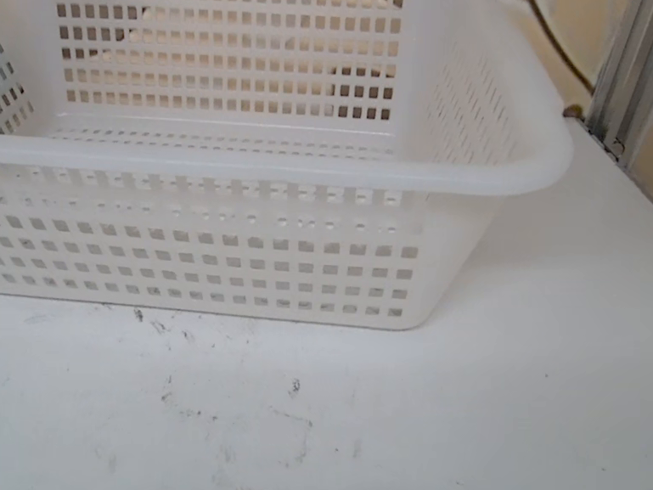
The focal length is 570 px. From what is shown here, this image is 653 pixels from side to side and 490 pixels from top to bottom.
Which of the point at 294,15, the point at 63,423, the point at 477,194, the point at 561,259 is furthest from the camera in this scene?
the point at 294,15

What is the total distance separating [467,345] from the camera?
28.6cm

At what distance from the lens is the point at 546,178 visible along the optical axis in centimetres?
20.3

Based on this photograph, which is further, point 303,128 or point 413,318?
point 303,128

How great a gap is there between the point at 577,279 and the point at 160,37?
1.034ft

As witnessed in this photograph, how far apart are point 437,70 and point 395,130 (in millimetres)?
53

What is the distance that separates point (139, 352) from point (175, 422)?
46 millimetres

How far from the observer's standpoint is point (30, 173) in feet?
0.67

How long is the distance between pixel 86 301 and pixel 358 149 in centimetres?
24.0

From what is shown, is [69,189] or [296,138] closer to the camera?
[69,189]

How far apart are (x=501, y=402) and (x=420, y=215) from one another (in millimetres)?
100

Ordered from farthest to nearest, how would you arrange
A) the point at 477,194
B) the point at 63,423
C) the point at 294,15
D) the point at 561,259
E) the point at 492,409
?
the point at 294,15 → the point at 561,259 → the point at 492,409 → the point at 63,423 → the point at 477,194

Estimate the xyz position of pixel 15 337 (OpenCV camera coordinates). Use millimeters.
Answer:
(-155, 43, 268)

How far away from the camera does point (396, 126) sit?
0.44 meters

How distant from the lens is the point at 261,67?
16.74 inches

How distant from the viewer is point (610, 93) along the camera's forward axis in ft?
1.70

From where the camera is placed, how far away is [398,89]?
42.6 centimetres

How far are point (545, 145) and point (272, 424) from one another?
0.15m

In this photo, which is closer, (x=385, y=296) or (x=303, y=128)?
(x=385, y=296)

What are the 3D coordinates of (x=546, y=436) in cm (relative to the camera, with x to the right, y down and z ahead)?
(9.2, 7.6, 24.7)

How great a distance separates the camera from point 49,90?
1.365 feet

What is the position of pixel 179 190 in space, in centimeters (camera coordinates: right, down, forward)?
(-5.4, -1.8, 20.7)

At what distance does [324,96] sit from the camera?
431mm
